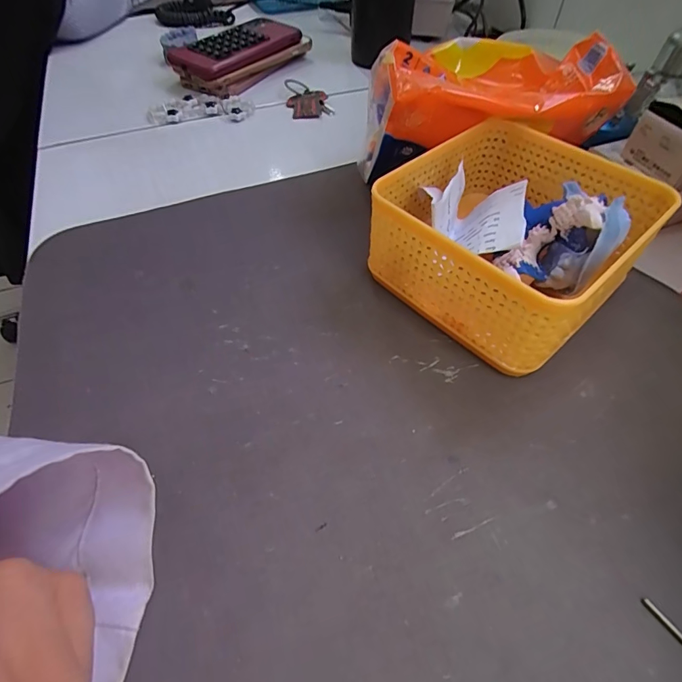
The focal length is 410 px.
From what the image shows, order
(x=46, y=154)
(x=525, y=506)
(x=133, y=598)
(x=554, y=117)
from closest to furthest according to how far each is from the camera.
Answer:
1. (x=133, y=598)
2. (x=525, y=506)
3. (x=554, y=117)
4. (x=46, y=154)

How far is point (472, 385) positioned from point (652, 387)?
3.90 inches

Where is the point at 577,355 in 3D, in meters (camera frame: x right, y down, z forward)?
(0.137, 0.008, 0.240)

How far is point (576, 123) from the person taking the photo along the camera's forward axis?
0.947 ft

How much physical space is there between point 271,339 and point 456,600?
0.163 meters

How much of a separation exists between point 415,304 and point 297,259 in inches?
3.71

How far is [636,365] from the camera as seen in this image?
0.237 m

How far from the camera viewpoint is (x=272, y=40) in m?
0.470

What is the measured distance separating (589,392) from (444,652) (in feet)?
0.491

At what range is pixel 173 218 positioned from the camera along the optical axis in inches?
12.72

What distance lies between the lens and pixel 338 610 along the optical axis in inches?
6.65

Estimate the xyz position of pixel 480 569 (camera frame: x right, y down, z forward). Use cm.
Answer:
(6.0, 9.8, 17.7)

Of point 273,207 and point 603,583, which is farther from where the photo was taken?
point 273,207

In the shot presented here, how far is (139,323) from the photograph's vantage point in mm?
262

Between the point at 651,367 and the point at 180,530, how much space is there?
26.4 cm

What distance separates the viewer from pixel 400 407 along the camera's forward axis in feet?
0.731

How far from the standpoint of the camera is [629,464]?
0.665 feet

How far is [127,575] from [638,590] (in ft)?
0.694

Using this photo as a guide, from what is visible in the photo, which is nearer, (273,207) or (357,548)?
(357,548)

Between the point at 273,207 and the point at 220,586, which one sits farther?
the point at 273,207

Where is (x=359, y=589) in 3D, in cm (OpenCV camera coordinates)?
(0.8, 10.4, 17.3)

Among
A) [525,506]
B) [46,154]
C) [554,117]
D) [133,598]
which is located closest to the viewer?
[133,598]

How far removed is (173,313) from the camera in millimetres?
267
